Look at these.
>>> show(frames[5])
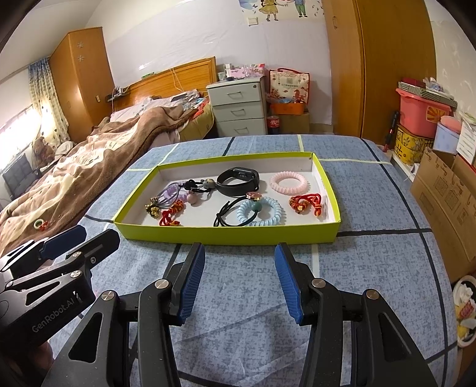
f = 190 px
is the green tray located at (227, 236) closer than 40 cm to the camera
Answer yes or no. Yes.
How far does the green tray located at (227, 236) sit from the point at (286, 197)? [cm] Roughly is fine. 10
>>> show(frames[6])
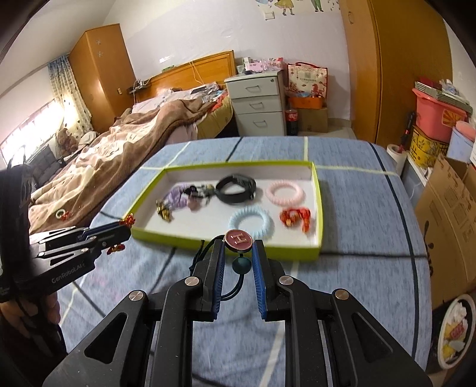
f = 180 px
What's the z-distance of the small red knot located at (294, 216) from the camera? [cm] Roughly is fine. 22
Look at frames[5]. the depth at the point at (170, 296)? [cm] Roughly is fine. 7
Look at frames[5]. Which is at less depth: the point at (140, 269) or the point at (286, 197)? point at (140, 269)
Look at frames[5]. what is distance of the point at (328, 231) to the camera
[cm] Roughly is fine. 17
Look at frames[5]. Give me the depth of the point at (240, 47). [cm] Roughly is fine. 135
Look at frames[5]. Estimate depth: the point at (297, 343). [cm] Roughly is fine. 11
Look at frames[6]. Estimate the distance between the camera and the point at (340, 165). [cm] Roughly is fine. 28
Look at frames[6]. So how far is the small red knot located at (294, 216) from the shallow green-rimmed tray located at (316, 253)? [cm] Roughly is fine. 6
